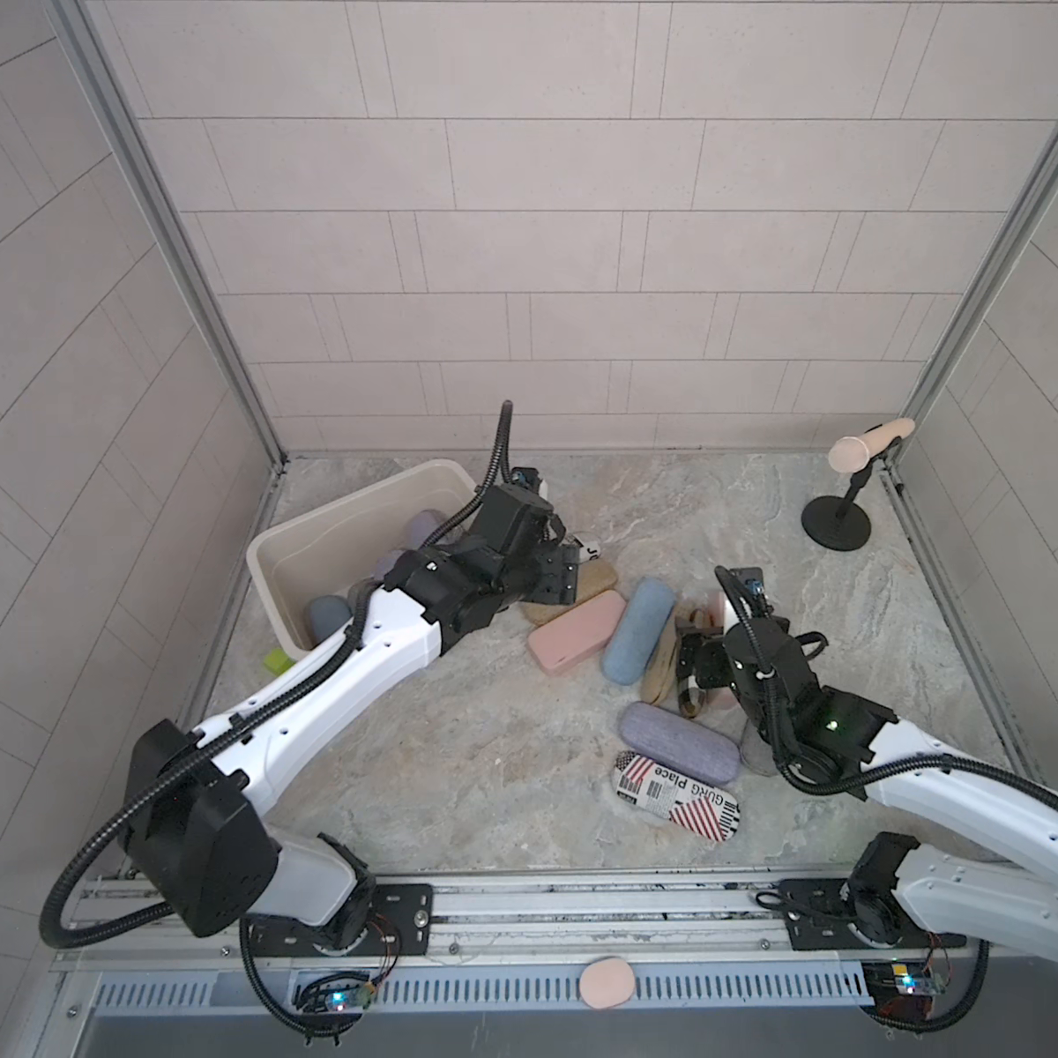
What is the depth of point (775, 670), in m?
0.591
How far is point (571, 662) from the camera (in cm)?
92.6
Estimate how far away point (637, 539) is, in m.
1.106
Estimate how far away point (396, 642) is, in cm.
49.9
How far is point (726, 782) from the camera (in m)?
0.827
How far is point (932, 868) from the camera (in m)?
0.617
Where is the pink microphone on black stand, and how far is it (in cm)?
(842, 525), 110.2 cm
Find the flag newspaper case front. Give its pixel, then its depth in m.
(704, 810), 0.792 m
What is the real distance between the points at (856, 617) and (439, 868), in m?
0.694
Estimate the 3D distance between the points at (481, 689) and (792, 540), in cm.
57.0
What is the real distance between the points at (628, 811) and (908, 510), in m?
0.772
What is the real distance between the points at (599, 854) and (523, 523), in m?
0.461
